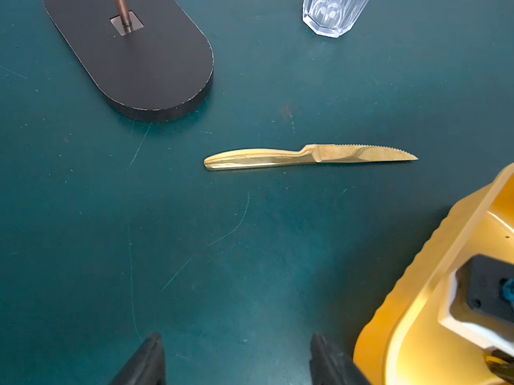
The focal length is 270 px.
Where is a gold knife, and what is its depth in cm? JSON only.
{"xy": [315, 154], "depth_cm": 26.3}
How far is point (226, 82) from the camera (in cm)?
28.2
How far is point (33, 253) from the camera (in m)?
0.208
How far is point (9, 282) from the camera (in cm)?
19.9
